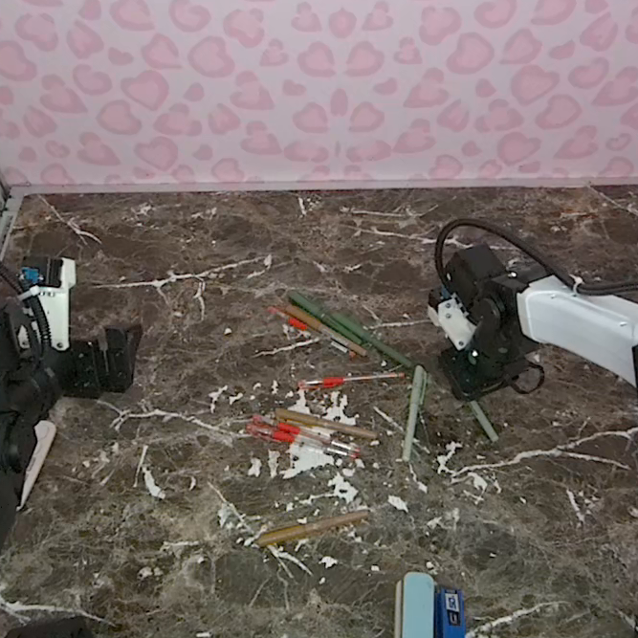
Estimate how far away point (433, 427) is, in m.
0.95
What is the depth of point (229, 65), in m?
1.09
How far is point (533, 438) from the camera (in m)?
0.94
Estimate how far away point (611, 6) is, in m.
1.02
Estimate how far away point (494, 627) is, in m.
0.80
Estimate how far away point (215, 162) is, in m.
1.23
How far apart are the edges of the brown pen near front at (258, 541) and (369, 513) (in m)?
0.14
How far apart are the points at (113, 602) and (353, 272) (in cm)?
55.8
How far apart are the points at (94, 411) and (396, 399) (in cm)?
41.0
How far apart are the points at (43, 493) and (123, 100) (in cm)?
59.1
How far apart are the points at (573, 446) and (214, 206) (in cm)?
66.1
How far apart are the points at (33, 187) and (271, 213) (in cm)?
43.0
